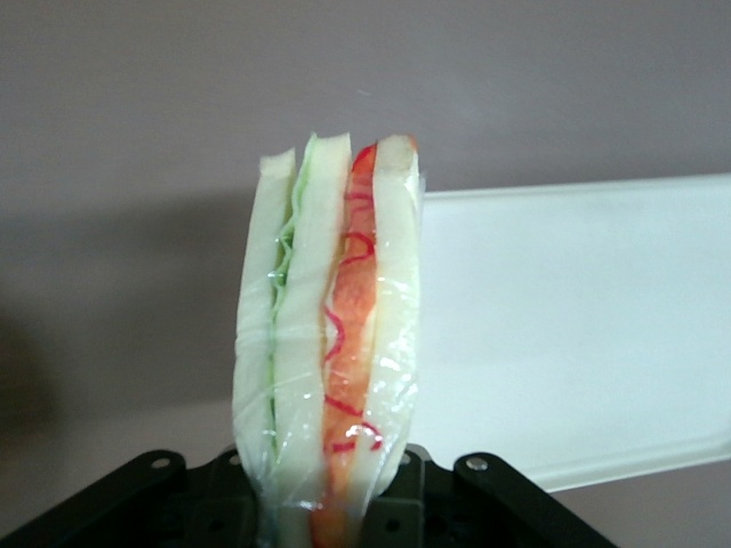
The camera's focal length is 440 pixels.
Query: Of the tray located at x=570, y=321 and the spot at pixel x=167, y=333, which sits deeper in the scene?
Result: That would be the tray located at x=570, y=321.
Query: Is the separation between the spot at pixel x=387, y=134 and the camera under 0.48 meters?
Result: yes
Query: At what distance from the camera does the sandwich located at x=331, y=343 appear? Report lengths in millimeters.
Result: That's 102 millimeters.
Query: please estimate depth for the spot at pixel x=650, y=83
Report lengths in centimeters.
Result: About 32.6 centimeters.
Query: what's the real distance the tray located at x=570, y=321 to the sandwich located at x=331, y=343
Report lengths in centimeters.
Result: 31.3 centimeters
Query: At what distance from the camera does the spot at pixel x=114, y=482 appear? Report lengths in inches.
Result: 4.1 inches from the camera.
